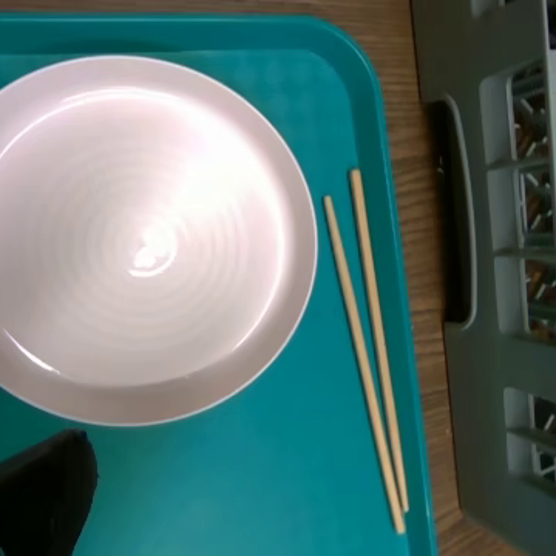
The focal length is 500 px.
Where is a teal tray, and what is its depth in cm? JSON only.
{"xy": [249, 479], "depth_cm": 30.6}
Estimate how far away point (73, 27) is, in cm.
23.9
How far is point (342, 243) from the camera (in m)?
0.313
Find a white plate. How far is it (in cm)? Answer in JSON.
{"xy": [119, 221], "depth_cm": 26.0}
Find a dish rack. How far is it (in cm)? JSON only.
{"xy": [535, 315], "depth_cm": 29.6}
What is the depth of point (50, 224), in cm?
24.6
